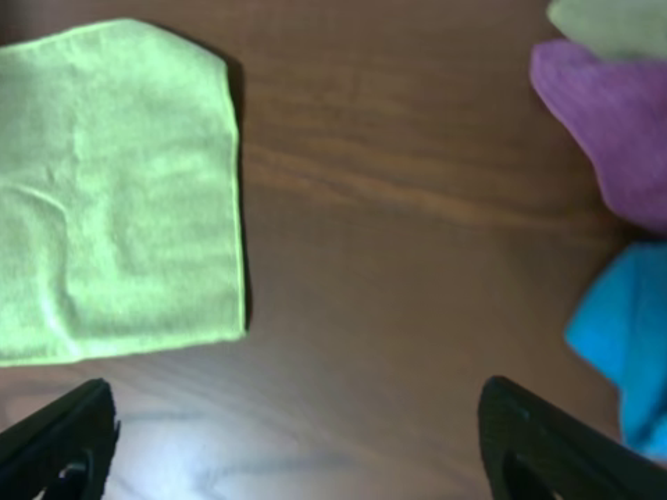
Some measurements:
Still short of the light green cloth near (82, 261) after the jaws advance 100 millimetres straight ahead? Yes.
Is the blue cloth near (653, 327) positioned less than 200 millimetres from the arm's fingertips? No.
is the light green cloth near (82, 261) left of the jaws Yes.
